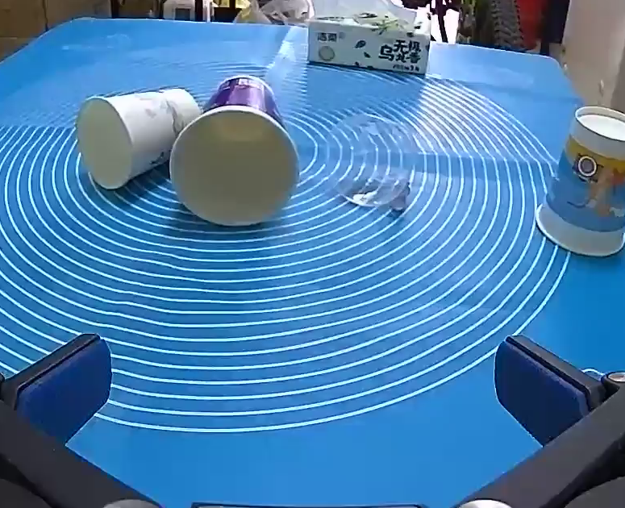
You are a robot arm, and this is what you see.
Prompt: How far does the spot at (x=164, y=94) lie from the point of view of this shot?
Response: 43.9 centimeters

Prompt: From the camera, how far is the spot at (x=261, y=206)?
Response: 39.5 centimeters

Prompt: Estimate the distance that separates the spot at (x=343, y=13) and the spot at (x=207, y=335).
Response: 44.2 centimeters

